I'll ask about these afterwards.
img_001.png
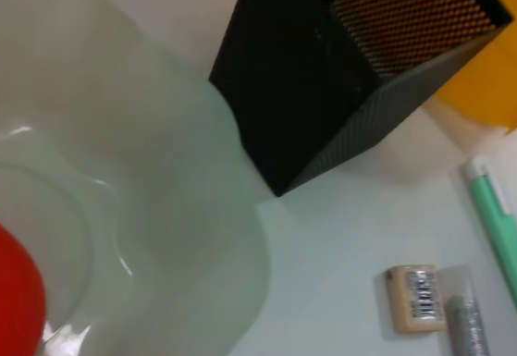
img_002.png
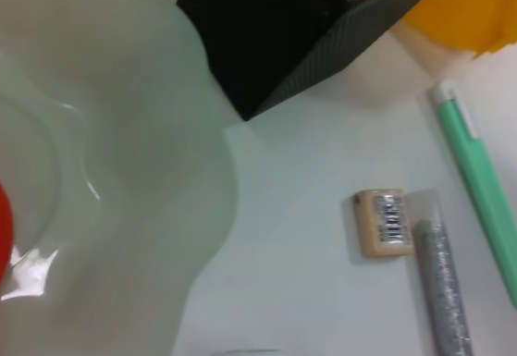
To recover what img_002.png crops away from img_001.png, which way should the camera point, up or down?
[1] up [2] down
1
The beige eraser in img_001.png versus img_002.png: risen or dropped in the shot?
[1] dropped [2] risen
1
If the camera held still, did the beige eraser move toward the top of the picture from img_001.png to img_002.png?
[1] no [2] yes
2
